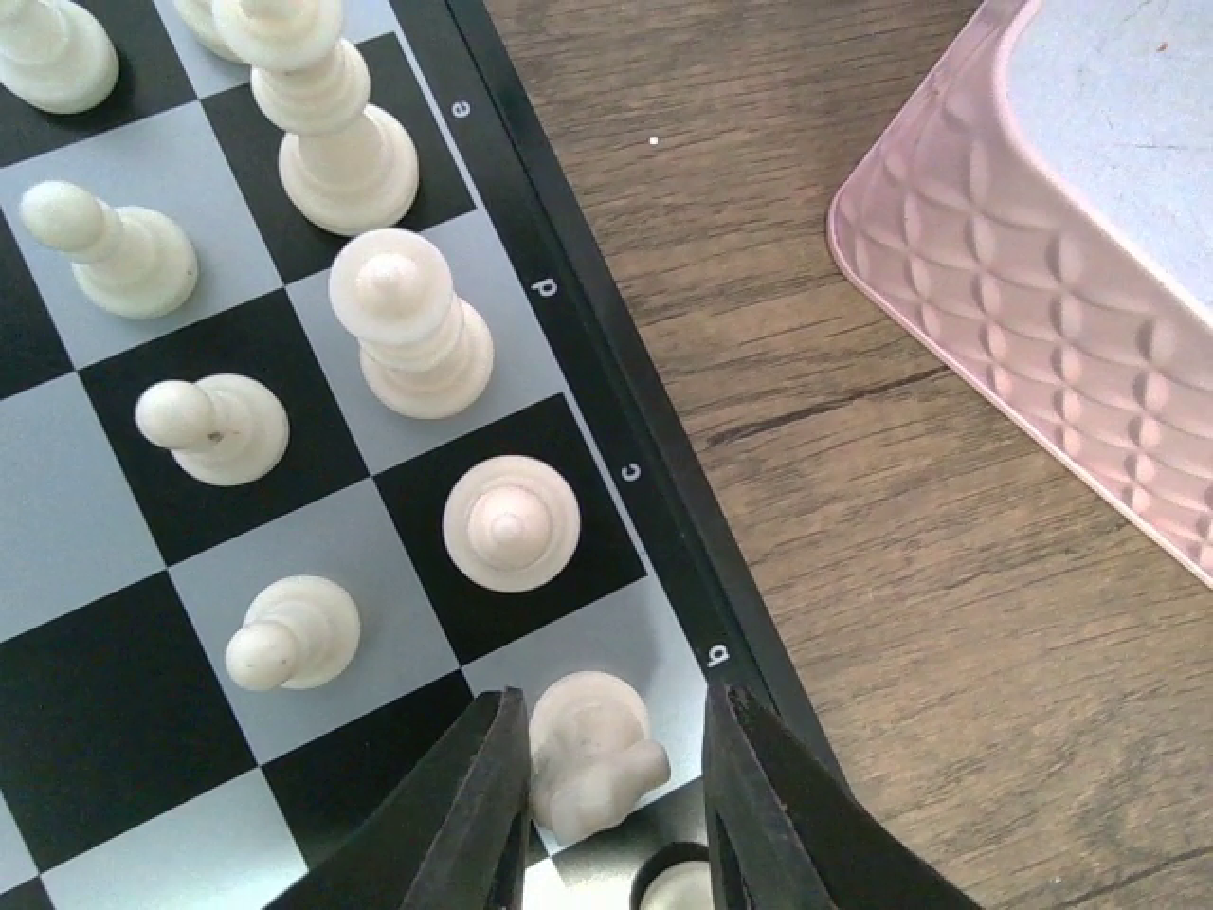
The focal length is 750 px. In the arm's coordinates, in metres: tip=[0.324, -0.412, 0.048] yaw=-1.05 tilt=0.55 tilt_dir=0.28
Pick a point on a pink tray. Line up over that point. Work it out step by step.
Pink tray: at (958, 228)
Going straight down, the gripper lands at: (614, 723)
Gap right in the picture ~ 0.051 m
Gap up in the picture ~ 0.070 m
Picture right, in the arm's axes = (cos(yaw), sin(yaw)) = (cos(-1.05), sin(-1.05)) = (0.498, -0.867)
Picture up, in the arm's axes = (-sin(yaw), cos(yaw)) = (0.867, 0.498)
Move = gap right * picture right + gap up * picture up = 0.051 * (0.498, -0.867) + 0.070 * (0.867, 0.498) = (0.086, -0.009) m
New position = tip + move = (0.324, -0.412) + (0.086, -0.009) = (0.410, -0.421) m
Distance to move = sqrt(0.086**2 + (-0.009)**2) = 0.086 m
Lined up before the move (within 0.02 m)? 0.086 >= 0.02, so no
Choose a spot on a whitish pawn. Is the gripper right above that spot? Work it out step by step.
Whitish pawn: at (133, 256)
Going straight down, the gripper lands at: (614, 723)
Gap right in the picture ~ -0.065 m
Gap up in the picture ~ 0.062 m
Picture right, in the arm's axes = (cos(yaw), sin(yaw)) = (cos(-1.05), sin(-1.05)) = (0.498, -0.867)
Picture up, in the arm's axes = (-sin(yaw), cos(yaw)) = (0.867, 0.498)
Move = gap right * picture right + gap up * picture up = -0.065 * (0.498, -0.867) + 0.062 * (0.867, 0.498) = (0.021, 0.087) m
New position = tip + move = (0.324, -0.412) + (0.021, 0.087) = (0.345, -0.325) m
Distance to move = sqrt(0.021**2 + 0.087**2) = 0.089 m
Lined up (within 0.02 m)? 0.089 >= 0.02, so no
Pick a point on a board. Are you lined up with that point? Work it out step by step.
Board: at (162, 785)
Going straight down, the gripper lands at: (614, 723)
Gap right in the picture ~ -0.064 m
Gap up in the picture ~ -0.011 m
Picture right, in the arm's axes = (cos(yaw), sin(yaw)) = (cos(-1.05), sin(-1.05)) = (0.498, -0.867)
Picture up, in the arm's axes = (-sin(yaw), cos(yaw)) = (0.867, 0.498)
Move = gap right * picture right + gap up * picture up = -0.064 * (0.498, -0.867) + (-0.011) * (0.867, 0.498) = (-0.041, 0.050) m
New position = tip + move = (0.324, -0.412) + (-0.041, 0.050) = (0.283, -0.362) m
Distance to move = sqrt((-0.041)**2 + 0.050**2) = 0.065 m
Lined up (within 0.02 m)? 0.065 >= 0.02, so no
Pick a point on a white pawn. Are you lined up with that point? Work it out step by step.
White pawn: at (224, 427)
Going straight down, the gripper lands at: (614, 723)
Gap right in the picture ~ -0.052 m
Gap up in the picture ~ 0.039 m
Picture right, in the arm's axes = (cos(yaw), sin(yaw)) = (cos(-1.05), sin(-1.05)) = (0.498, -0.867)
Picture up, in the arm's axes = (-sin(yaw), cos(yaw)) = (0.867, 0.498)
Move = gap right * picture right + gap up * picture up = -0.052 * (0.498, -0.867) + 0.039 * (0.867, 0.498) = (0.008, 0.065) m
New position = tip + move = (0.324, -0.412) + (0.008, 0.065) = (0.332, -0.347) m
Distance to move = sqrt(0.008**2 + 0.065**2) = 0.065 m
Lined up (within 0.02 m)? 0.065 >= 0.02, so no
